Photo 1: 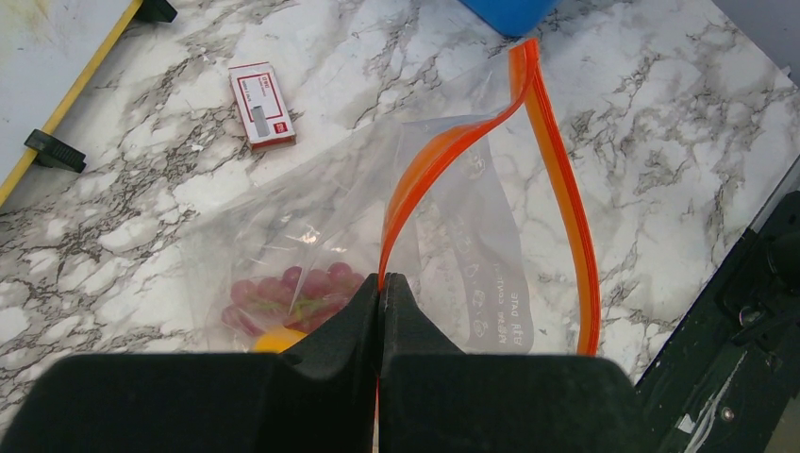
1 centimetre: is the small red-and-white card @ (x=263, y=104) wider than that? yes
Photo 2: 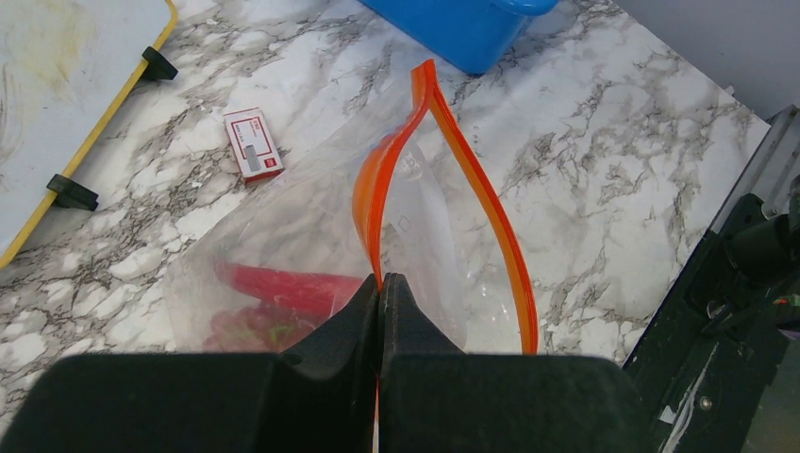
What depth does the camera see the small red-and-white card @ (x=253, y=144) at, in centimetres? 38.0 centimetres
